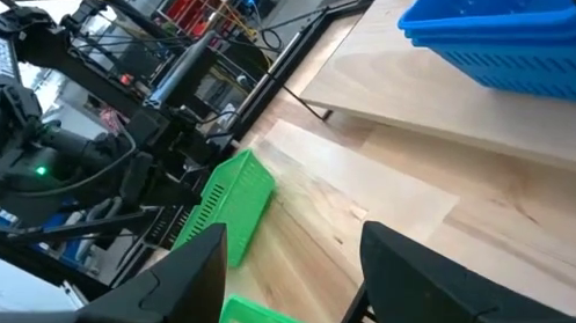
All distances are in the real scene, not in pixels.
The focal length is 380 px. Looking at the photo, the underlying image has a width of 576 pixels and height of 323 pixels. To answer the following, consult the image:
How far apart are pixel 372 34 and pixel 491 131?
0.860 ft

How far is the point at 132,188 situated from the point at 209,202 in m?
0.176

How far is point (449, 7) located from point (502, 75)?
0.048m

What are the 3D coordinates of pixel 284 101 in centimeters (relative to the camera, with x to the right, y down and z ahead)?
(-0.9, -11.3, 71.6)

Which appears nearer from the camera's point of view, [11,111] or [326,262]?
[326,262]

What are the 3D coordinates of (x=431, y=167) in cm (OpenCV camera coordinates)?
(11.8, 0.5, 32.0)

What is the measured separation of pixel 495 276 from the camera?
0.226 m

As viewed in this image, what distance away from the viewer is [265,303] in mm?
371

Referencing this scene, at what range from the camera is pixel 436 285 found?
0.226ft

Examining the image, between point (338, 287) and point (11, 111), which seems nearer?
point (338, 287)

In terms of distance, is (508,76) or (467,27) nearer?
(467,27)

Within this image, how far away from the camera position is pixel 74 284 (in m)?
0.729

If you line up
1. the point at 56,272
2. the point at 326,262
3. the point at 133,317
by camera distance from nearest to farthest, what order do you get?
the point at 133,317 < the point at 326,262 < the point at 56,272

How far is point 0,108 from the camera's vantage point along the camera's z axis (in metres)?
0.385

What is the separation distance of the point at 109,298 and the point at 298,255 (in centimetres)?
33.1

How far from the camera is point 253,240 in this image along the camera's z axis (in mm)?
474

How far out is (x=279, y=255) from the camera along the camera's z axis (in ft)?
1.331

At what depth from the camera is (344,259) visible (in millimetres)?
327

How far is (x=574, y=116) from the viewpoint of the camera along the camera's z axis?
0.195 meters

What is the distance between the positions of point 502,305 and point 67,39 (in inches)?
28.11

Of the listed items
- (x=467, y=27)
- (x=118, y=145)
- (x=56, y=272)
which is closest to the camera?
(x=467, y=27)

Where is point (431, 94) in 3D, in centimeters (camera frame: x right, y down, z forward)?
(10.8, -5.1, 29.5)

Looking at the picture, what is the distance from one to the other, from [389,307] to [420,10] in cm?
18.4
